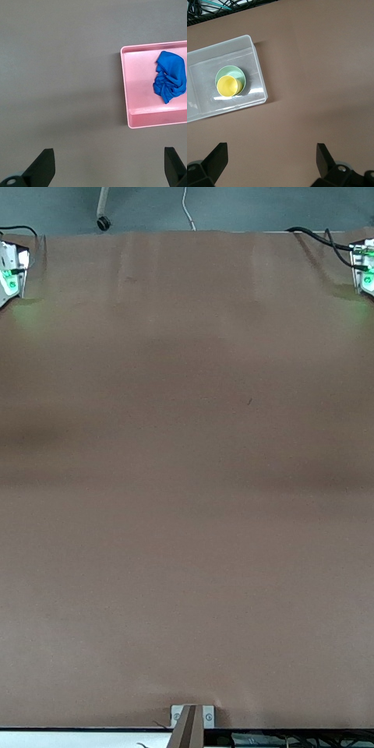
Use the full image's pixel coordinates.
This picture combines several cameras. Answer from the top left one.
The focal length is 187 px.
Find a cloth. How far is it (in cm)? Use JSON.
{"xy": [170, 77], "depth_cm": 58.5}
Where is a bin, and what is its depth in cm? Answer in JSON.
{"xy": [130, 87], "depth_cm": 63.2}
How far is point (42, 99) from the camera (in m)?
0.64
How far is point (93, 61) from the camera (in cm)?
62.1
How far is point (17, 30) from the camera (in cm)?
60.7
